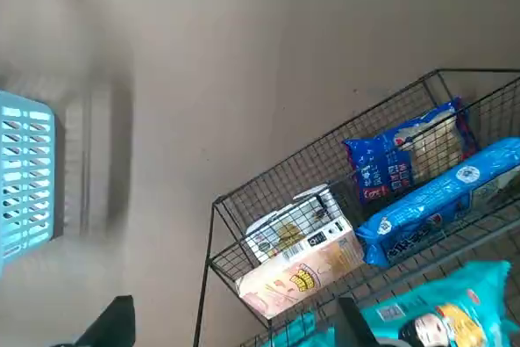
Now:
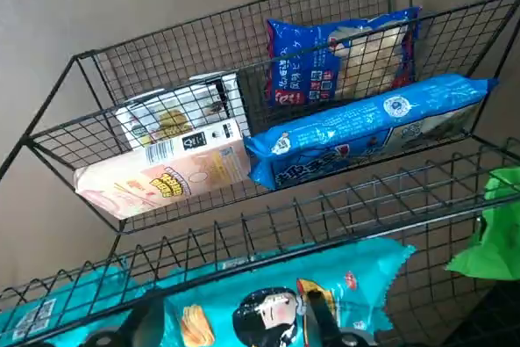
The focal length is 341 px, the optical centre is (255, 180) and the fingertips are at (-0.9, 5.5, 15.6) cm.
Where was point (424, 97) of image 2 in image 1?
[489, 160]
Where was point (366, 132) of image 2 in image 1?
[450, 199]
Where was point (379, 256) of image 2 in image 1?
[485, 272]
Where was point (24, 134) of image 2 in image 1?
[207, 257]
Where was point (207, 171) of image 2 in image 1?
[331, 262]
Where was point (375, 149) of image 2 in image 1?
[464, 212]
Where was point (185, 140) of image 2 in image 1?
[310, 240]
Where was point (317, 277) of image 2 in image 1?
[449, 301]
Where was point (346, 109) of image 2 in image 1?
[427, 187]
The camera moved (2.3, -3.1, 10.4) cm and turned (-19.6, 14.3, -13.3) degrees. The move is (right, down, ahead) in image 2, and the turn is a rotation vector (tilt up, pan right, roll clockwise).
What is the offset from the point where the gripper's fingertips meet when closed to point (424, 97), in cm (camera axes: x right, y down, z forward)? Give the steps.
In image 1: (489, 160)
Lens distortion: small
With the camera's turn undone = (489, 160) rotated by (19.6, -14.3, 13.3) degrees = (400, 90)
Parallax in x = 400 - 424 = -24 px
Pixels from centre = 400 - 255 = 145 px
Depth = (focal length × move right - pixels from centre × move ahead) / parallax = (341 × 2.3 - 145 × 10.4) / (-24) = (784.3 - 1508) / (-24) = -723.7 / (-24) = 30.2 cm
Right of the camera ≈ 15.1 cm
Down from the camera ≈ -7.5 cm
Offset = (right, down, depth) - fingertips = (15.1, -7.5, 30.2) - (-0.9, 5.5, 15.6) = (16.0, -13.0, 14.6) cm
Between the fingers? no
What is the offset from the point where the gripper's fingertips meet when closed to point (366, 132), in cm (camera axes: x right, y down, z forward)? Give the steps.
In image 1: (450, 199)
Lens distortion: small, but there's too little parallax to triangulate reliably
Estimated depth ≈ 30.1 cm
Right of the camera = (x - centre x) × depth / focal length = (366 - 255) × 30.1 / 341 = 9.8 cm
Down from the camera = (y - centre y) × depth / focal length = (132 - 180) × 30.1 / 341 = -4.2 cm
Offset = (right, down, depth) - fingertips = (9.8, -4.2, 30.1) - (-0.9, 5.5, 15.6) = (10.7, -9.7, 14.5) cm
Between the fingers? no
